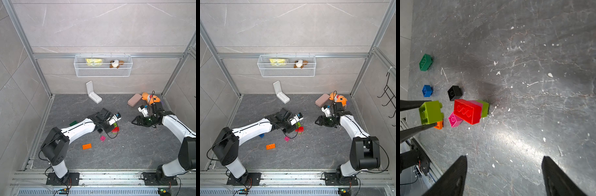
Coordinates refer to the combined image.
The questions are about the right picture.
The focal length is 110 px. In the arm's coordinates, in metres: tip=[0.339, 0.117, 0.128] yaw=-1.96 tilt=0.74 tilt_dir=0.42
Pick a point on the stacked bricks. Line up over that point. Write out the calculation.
Stacked bricks: pixel (467, 111)
Where the gripper would land: (544, 130)
Gap right in the image ≈ -0.134 m
Gap up in the image ≈ 0.028 m
Image right, in the arm's axes = (cos(yaw), sin(yaw)) = (cos(-1.96), sin(-1.96)) = (-0.379, -0.925)
Image up, in the arm's axes = (-sin(yaw), cos(yaw)) = (0.925, -0.379)
Move = gap right * image right + gap up * image up = -0.134 * (-0.379, -0.925) + 0.028 * (0.925, -0.379) = (0.077, 0.113) m
Goal = tip + move = (0.339, 0.117) + (0.077, 0.113) = (0.416, 0.230) m
Distance to move = sqrt(0.077^2 + 0.113^2) = 0.137 m
Lined up before moving (within 0.02 m)? 0.137 >= 0.02, so no
